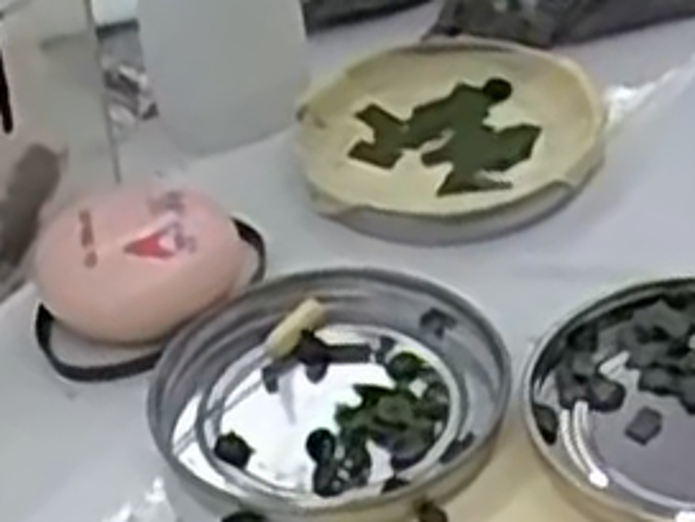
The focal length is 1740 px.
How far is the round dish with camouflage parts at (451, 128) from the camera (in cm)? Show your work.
Edge pixels: (296, 142), (605, 142)
True span ≈ 8.3 cm
Span in the image = 605 − 296 = 309 px
Distance from the camera = focal length × true span ÷ span in the image = 1740 × 8.3 ÷ 309 = 46.7 cm
